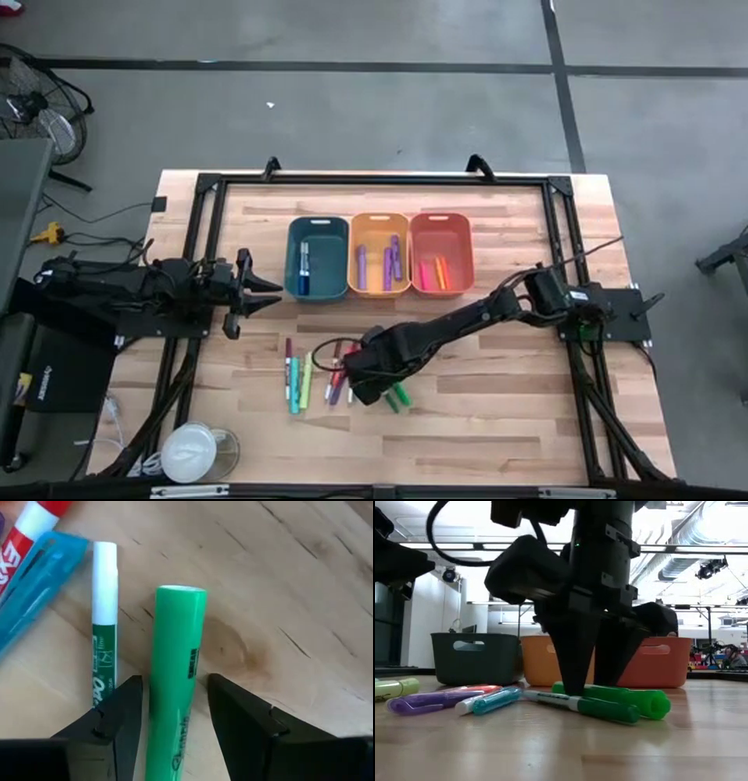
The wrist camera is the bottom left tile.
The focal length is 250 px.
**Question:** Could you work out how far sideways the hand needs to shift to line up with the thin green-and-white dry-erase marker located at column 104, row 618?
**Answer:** 0.028 m left.

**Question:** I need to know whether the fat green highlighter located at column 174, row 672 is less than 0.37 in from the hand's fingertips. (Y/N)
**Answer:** N.

